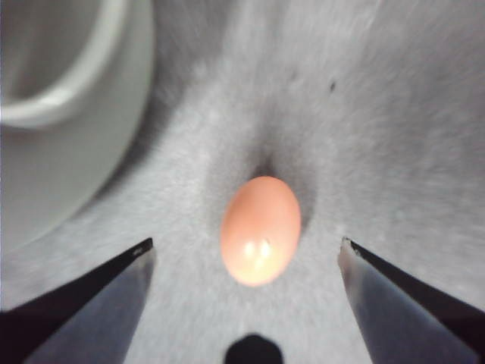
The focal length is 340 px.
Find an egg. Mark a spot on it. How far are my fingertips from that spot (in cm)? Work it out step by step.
Where the fingertips would meet: at (248, 246), depth ~ 13.4 cm
Egg: at (261, 221), depth ~ 17.6 cm
Forward = object depth - fingertip depth = 17.6 - 13.4 = 4.2 cm
Right of the fingertips ~ 0.7 cm
Down from the fingertips ~ -0.5 cm
Straight-line distance = sqrt(forward**2 + right**2 + down**2) = sqrt(4.2**2 + 0.7**2 + (-0.5)**2) = 4.3 cm
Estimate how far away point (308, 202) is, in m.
0.208
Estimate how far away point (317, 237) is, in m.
0.208
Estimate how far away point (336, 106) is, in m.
0.207
